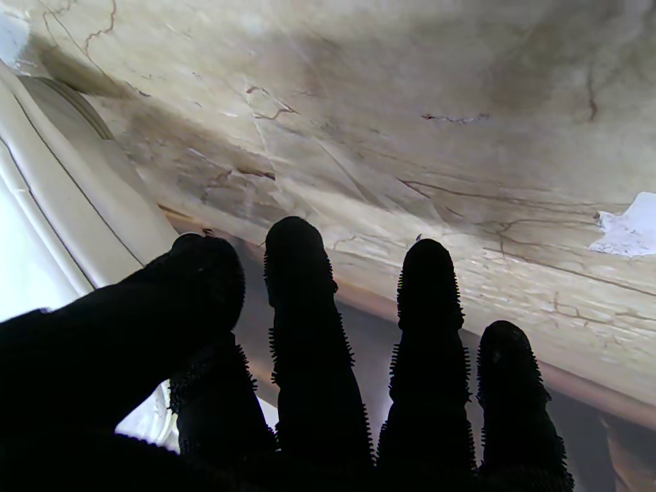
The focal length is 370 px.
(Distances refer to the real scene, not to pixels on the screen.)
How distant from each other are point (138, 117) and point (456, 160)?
205mm

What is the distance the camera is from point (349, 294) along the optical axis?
59.1cm

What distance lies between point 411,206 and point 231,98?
0.091m

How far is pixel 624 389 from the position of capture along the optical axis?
1.311 ft

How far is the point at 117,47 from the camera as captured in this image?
160mm

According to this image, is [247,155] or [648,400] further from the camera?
[648,400]

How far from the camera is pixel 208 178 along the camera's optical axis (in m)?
0.309

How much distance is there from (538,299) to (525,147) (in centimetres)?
15.7

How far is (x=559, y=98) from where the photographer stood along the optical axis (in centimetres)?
8.1

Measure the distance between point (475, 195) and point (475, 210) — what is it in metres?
0.012

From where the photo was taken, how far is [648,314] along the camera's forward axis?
0.557 ft

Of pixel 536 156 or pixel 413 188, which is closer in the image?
pixel 536 156

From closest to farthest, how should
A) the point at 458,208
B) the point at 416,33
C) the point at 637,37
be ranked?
the point at 637,37 → the point at 416,33 → the point at 458,208

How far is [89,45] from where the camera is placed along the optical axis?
172mm

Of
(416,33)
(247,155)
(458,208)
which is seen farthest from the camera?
(247,155)

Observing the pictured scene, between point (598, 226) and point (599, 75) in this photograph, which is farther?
point (598, 226)

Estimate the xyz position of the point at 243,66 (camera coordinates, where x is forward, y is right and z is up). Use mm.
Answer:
(130, -28, 60)

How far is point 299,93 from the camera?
13.0cm

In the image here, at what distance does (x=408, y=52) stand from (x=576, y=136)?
0.149 ft

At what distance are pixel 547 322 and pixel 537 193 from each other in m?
0.192

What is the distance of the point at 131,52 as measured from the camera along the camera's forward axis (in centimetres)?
16.0

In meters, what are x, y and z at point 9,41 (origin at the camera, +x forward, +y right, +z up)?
(0.216, -0.176, 0.113)

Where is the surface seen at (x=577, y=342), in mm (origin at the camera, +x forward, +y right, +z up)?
(288, 201, -78)
